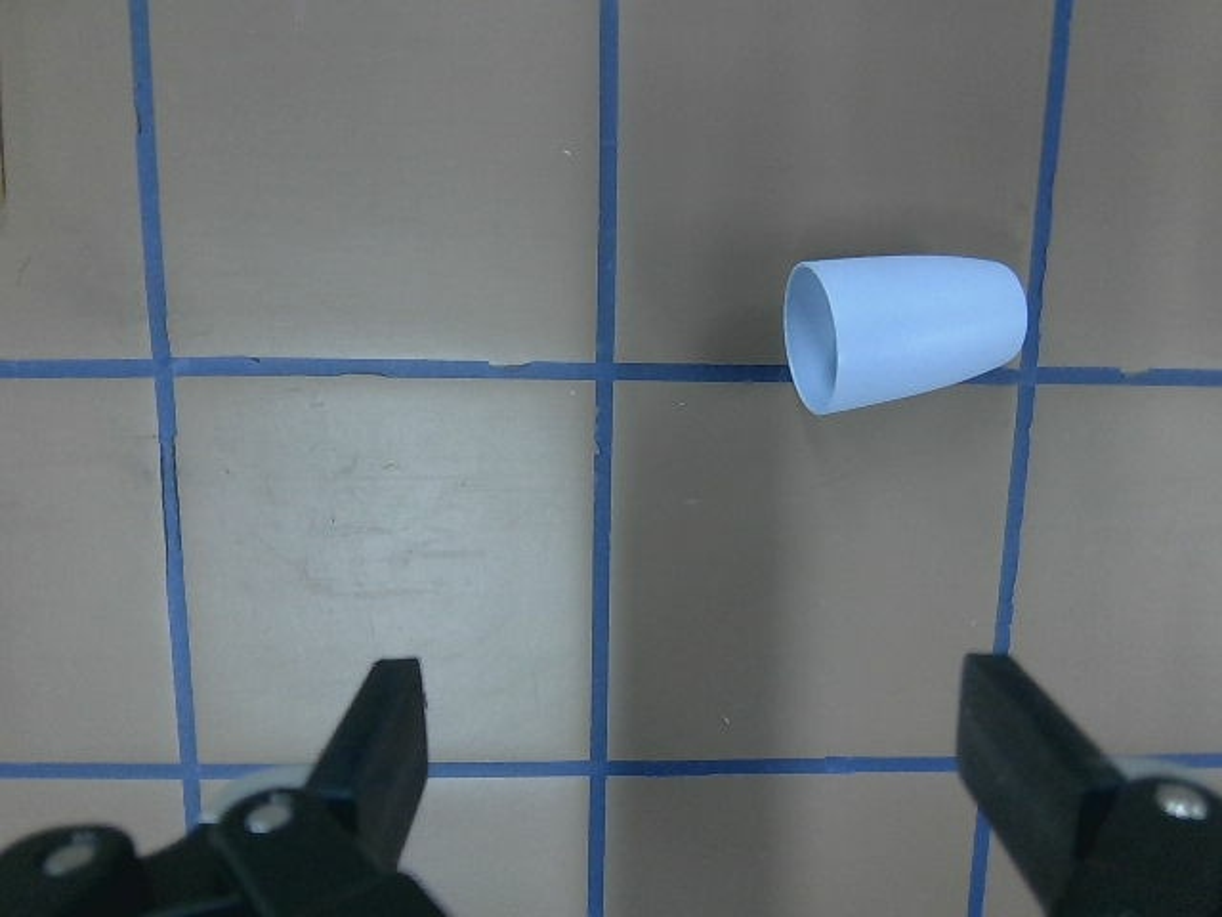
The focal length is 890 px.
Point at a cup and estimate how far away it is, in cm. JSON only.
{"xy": [888, 325], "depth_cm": 42.5}
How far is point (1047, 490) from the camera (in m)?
0.516
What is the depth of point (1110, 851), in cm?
9.0
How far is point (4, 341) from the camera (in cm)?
47.4
